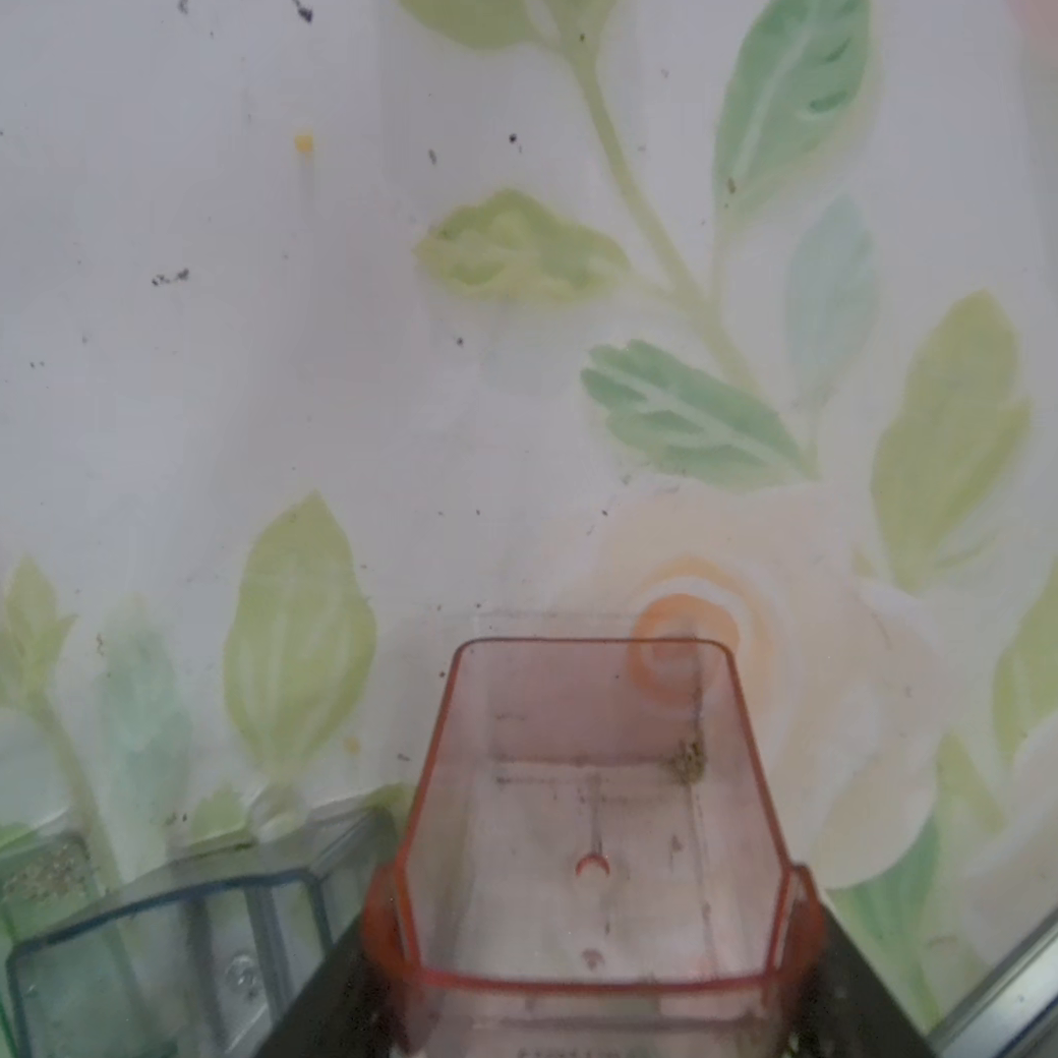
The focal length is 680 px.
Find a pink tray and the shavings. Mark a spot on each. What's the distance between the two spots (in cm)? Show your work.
Pink tray: at (579, 840), depth ≈ 13.9 cm
Shavings: at (687, 759), depth ≈ 14.0 cm
Difference in the image plane ≈ 2.7 cm
Depth difference = 14.0 − 13.9 = 0.1 cm
Total distance = √(difference in the image plane² + depth difference²) = √(2.7² + 0.1²) = 2.7 cm
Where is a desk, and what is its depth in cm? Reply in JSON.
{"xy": [159, 415], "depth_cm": 14.6}
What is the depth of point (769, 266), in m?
0.14
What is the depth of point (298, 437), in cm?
14.5
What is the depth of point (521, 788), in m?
0.14
